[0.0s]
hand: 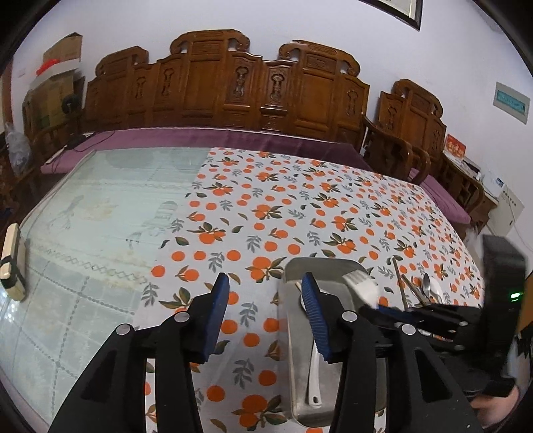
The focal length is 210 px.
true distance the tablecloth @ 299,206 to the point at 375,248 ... 184 millimeters
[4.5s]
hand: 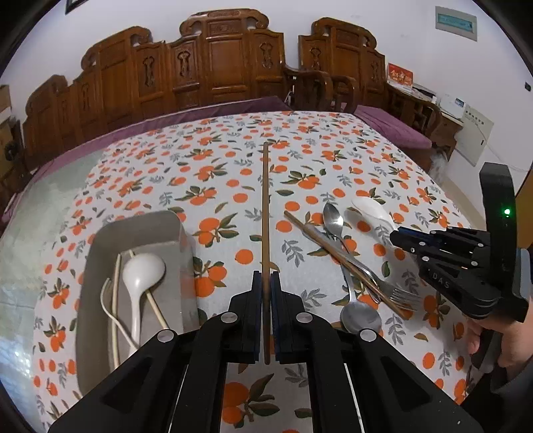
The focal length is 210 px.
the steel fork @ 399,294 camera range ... 199 millimeters
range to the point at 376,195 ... 319 millimeters
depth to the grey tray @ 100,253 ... 188 millimeters
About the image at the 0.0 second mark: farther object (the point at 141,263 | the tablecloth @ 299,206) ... the tablecloth @ 299,206
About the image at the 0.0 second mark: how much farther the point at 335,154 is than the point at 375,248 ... 645 millimeters
